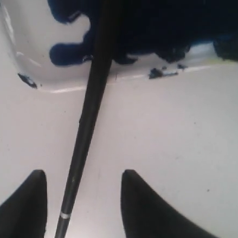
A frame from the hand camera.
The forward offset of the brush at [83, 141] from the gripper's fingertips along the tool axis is 9 cm.
